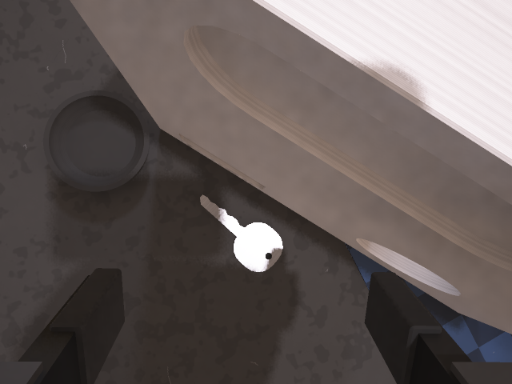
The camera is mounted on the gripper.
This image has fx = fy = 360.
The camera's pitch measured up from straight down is 7°.
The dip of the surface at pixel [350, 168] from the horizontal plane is 0°.
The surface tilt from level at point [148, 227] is 0°.
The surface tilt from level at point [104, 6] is 90°.
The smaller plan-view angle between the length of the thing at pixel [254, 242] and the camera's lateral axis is 42°.
